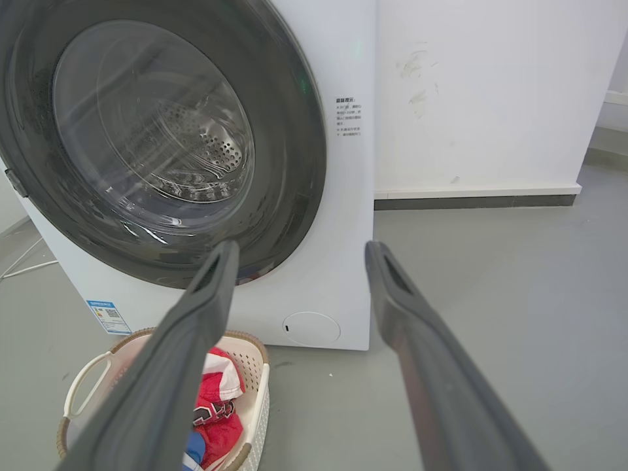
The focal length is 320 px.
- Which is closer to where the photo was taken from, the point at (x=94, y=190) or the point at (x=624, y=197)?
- the point at (x=94, y=190)
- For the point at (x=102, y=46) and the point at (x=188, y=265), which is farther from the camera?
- the point at (x=188, y=265)
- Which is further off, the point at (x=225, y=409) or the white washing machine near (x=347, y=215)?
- the point at (x=225, y=409)
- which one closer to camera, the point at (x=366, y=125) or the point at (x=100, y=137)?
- the point at (x=366, y=125)
